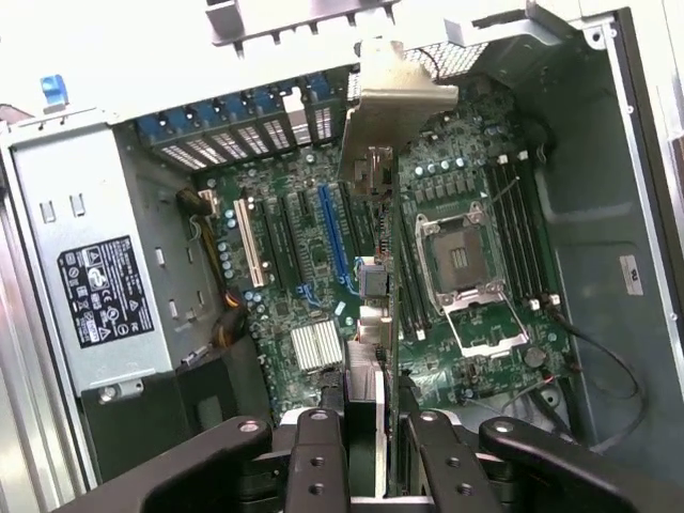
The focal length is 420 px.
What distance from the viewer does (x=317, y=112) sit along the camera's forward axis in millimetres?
327

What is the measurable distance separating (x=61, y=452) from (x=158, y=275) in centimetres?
29.1

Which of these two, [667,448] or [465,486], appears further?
[667,448]

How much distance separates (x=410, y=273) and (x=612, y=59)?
230 millimetres

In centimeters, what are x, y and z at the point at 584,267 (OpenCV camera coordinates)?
(21.7, 0.5, 37.2)

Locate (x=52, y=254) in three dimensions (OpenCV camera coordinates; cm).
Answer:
(-18.7, -0.4, 27.0)

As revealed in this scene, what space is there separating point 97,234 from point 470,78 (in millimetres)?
336

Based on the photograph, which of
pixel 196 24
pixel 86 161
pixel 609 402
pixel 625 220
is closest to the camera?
pixel 86 161

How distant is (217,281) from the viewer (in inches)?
16.07

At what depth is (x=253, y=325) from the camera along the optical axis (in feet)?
1.352

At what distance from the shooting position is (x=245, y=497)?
9.6 centimetres

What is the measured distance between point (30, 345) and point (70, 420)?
22.1 cm

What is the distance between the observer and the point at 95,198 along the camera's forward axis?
27.0cm

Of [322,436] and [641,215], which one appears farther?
[641,215]

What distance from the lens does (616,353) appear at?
0.346 meters

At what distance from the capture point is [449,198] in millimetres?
415

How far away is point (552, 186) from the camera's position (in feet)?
1.307
